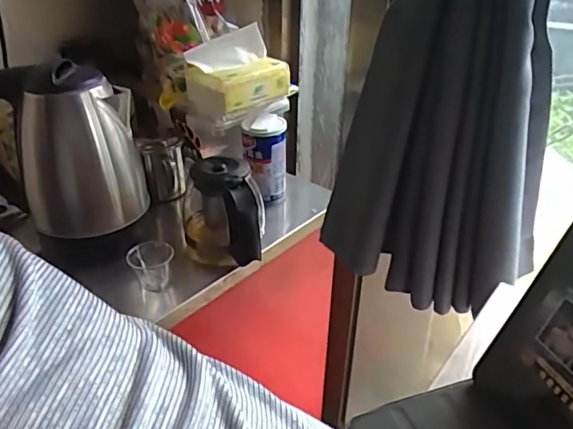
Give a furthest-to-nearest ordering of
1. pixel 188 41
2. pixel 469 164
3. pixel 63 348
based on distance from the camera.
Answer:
pixel 188 41
pixel 469 164
pixel 63 348

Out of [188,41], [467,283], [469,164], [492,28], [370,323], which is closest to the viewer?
[492,28]

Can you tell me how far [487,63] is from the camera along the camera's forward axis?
0.513 metres

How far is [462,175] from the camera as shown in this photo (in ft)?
1.898

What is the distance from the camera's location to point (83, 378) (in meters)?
0.123

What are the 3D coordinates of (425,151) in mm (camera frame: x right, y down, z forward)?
(160, -73, 592)

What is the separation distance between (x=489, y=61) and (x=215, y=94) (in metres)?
0.352

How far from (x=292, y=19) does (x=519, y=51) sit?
56.7 centimetres

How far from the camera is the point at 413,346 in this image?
3.006 ft

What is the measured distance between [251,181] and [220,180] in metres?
0.044

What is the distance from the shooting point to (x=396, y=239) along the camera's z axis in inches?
26.40

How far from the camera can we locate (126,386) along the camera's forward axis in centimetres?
12.9

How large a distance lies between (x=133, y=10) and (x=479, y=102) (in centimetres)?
50.7

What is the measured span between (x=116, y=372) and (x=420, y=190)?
1.756ft

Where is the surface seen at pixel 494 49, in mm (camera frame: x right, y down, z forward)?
(202, -161, 502)

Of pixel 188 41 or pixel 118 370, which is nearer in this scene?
pixel 118 370

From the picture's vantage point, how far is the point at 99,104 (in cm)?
57.6

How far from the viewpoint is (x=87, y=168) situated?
2.027ft

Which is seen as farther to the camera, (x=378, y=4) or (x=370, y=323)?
(x=370, y=323)

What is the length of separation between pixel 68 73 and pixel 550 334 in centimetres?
55.6

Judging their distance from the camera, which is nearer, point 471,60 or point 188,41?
point 471,60

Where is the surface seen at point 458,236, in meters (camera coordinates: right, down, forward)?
(0.205, 0.027, 0.614)

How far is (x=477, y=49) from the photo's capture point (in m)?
0.512
